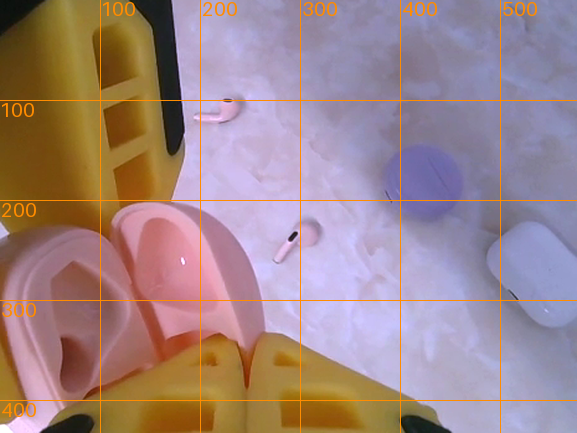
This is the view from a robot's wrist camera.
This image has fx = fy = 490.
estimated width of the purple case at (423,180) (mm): 48
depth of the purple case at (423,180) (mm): 307
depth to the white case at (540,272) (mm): 285
